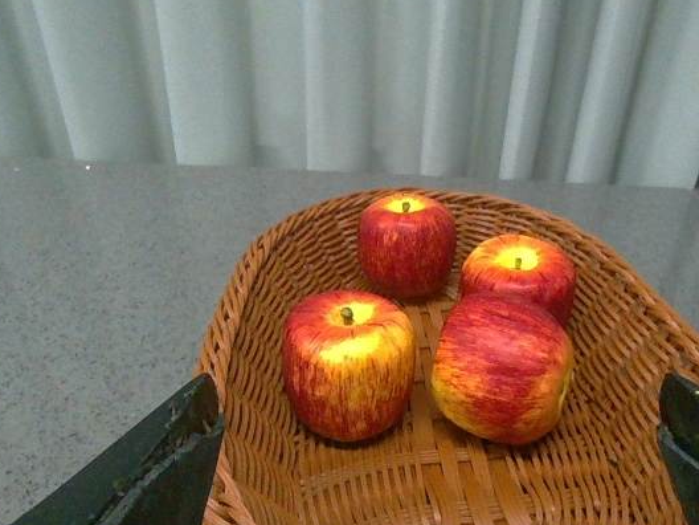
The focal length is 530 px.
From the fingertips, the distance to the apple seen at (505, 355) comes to 14 cm.
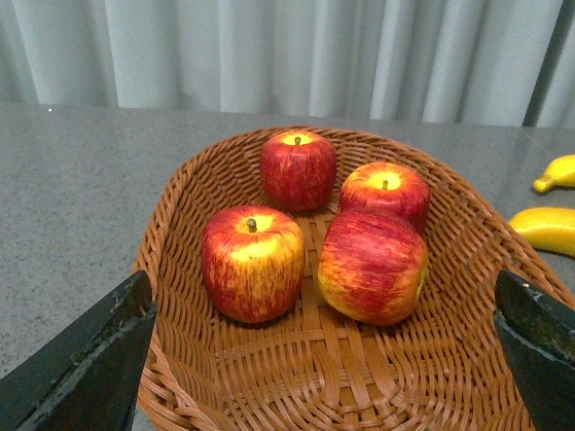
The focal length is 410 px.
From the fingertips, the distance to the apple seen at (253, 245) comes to 14 cm.
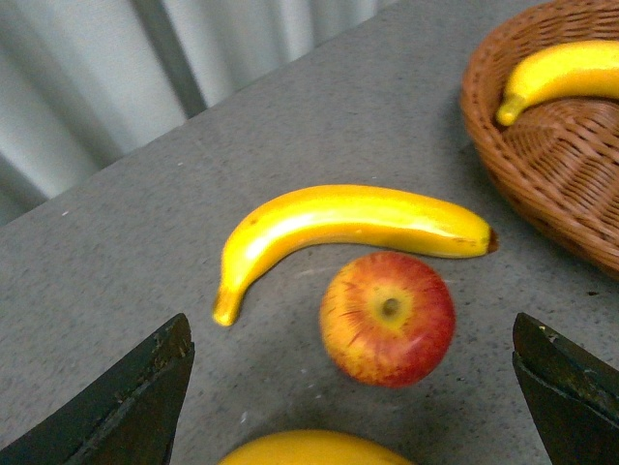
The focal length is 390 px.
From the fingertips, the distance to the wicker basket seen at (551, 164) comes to 26 cm.
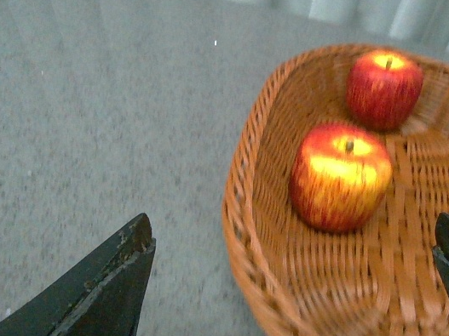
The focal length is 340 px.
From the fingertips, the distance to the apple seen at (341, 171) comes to 12 cm.
